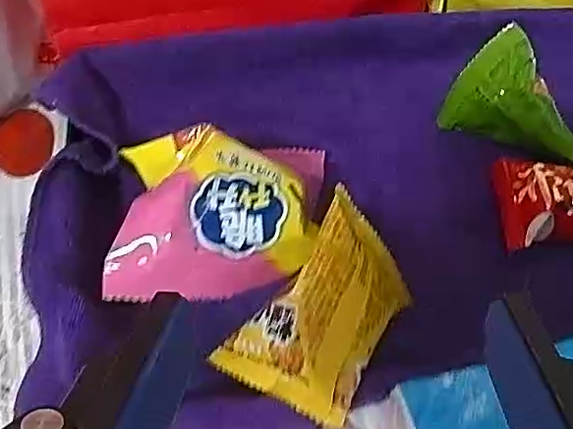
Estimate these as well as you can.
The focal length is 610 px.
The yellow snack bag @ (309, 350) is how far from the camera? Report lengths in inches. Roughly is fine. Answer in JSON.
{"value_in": 8}
